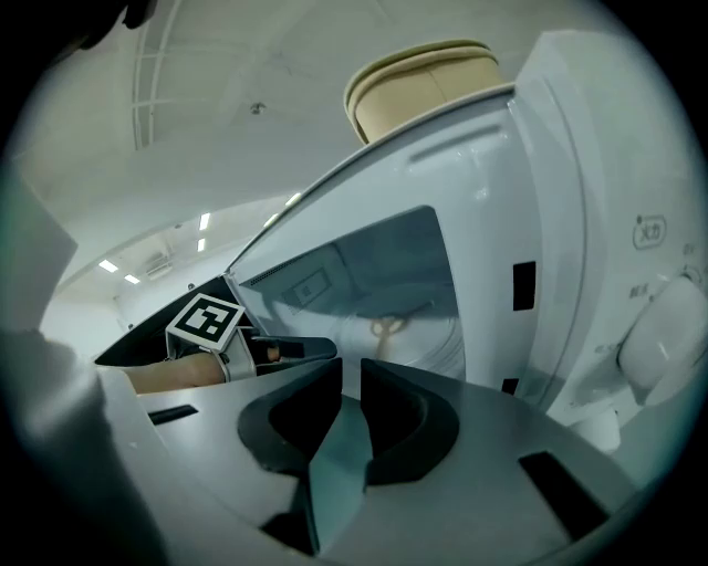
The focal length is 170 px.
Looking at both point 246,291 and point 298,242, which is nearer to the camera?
point 298,242

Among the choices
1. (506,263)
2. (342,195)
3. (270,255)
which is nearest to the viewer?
(506,263)

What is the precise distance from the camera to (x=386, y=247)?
387 millimetres

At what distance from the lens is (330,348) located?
0.176 m

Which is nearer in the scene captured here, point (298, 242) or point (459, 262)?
point (459, 262)

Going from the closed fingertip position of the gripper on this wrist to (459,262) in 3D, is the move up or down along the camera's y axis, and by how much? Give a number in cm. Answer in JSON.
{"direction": "up", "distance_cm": 6.1}

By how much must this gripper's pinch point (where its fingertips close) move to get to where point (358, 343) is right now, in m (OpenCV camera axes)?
(0.015, 0.063, 0.188)

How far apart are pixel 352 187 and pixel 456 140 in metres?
0.048

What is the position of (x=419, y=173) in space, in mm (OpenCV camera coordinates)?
(25, -42, 56)

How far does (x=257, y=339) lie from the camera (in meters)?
0.156

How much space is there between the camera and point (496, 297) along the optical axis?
0.201 feet

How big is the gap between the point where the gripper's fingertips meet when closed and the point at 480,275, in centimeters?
9.4

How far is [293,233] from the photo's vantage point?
11.0cm

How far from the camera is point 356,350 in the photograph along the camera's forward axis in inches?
11.08

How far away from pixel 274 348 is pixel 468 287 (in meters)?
0.178

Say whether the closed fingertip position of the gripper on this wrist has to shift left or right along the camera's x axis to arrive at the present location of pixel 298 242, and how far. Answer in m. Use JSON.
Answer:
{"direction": "left", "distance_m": 0.032}

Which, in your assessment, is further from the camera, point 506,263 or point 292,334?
point 292,334

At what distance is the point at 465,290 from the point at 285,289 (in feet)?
1.072

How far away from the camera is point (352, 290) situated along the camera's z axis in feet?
1.525

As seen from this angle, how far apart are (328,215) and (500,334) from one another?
0.110 m

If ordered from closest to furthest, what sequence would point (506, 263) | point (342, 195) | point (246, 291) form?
point (506, 263) < point (342, 195) < point (246, 291)

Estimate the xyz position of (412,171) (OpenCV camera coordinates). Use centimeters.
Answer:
(2.3, -4.3, 5.7)

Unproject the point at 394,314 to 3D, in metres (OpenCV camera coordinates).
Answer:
(0.078, 0.067, 0.318)

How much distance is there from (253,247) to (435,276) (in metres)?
0.349

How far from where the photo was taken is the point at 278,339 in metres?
0.164

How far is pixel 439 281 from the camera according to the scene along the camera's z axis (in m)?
0.346

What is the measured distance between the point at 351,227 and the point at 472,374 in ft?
0.445
